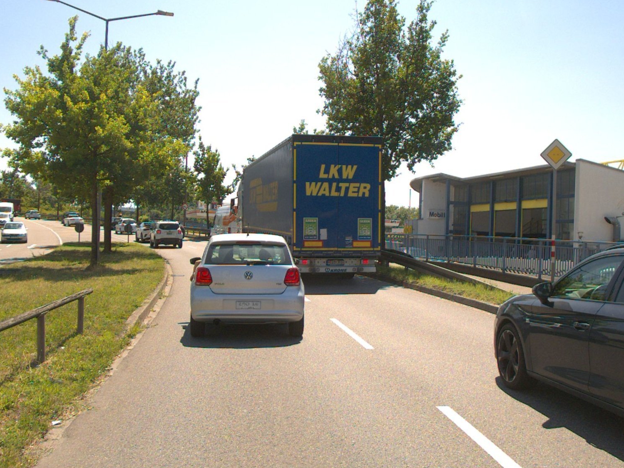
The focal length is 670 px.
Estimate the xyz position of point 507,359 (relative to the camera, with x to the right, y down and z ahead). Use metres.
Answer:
(2.00, 1.23, 6.92)

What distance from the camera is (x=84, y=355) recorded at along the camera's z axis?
7.60 m

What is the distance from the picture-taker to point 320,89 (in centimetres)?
2618

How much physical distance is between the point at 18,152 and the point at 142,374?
1756 centimetres

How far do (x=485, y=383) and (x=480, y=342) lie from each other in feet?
8.11

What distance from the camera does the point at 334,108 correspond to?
2412 centimetres

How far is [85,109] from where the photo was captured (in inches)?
819

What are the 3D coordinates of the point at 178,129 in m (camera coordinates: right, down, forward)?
(-6.41, -4.79, 32.23)

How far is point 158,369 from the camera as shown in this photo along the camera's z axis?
24.3 ft

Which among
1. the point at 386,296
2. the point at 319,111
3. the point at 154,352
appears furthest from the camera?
the point at 319,111

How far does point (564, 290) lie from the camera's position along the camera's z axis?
608 centimetres

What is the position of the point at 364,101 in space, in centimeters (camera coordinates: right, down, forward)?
(194, -464, 2478)

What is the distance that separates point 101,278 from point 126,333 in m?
9.53

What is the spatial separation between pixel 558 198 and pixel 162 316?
104 ft

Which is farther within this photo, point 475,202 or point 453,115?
point 475,202

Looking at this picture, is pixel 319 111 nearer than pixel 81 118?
No

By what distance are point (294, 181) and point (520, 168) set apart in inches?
1024

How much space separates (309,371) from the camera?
7.51 metres

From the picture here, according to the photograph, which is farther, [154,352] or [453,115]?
[453,115]

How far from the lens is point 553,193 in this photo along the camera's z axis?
129 feet

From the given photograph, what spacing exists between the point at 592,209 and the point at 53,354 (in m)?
34.9

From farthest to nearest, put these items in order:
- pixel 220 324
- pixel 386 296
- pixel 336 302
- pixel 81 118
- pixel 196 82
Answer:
1. pixel 196 82
2. pixel 81 118
3. pixel 386 296
4. pixel 336 302
5. pixel 220 324

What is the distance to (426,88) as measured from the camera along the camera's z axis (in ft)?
77.8
